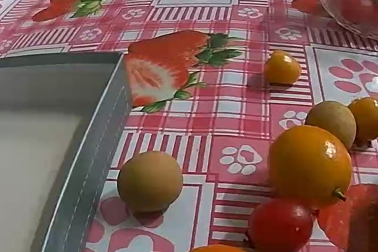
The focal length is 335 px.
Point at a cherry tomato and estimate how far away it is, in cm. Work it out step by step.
Pixel: (282, 228)
Edge pixels: (248, 225), (310, 237)
Size in the image = sqrt((310 - 248)**2 + (237 - 225)**2) = 63 px
Real size ~ 2.5 cm
Depth = focal length * real size / size in the image = 335 * 2.5 / 63 = 13.3 cm
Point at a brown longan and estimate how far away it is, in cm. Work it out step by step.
Pixel: (150, 180)
Edge pixels: (123, 201), (178, 164)
Size in the image = sqrt((178 - 123)**2 + (201 - 164)**2) = 66 px
Real size ~ 2.8 cm
Depth = focal length * real size / size in the image = 335 * 2.8 / 66 = 14.2 cm
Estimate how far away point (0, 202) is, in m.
0.146
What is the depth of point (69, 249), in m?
0.117
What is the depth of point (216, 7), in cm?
25.8
